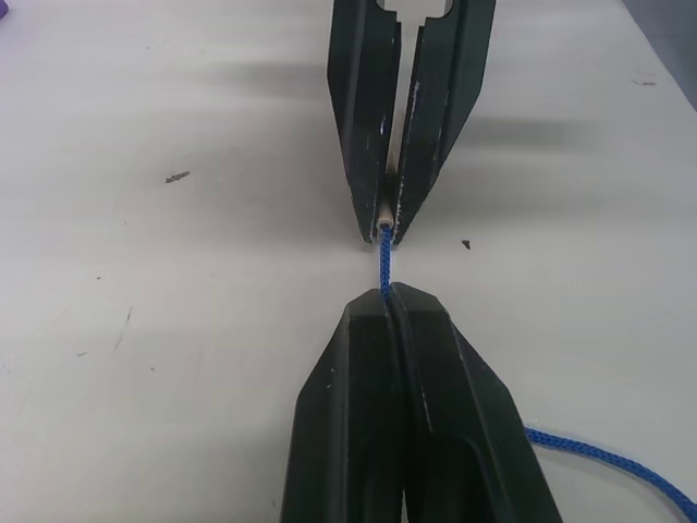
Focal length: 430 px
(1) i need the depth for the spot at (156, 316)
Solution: Somewhere near 108 mm.
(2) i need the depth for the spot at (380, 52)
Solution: Somewhere near 96 mm.
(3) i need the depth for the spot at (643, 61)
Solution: Somewhere near 160 mm.
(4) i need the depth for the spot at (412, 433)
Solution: Somewhere near 60 mm.
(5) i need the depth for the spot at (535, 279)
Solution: Somewhere near 109 mm.
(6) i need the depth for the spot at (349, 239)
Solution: Somewhere near 117 mm.
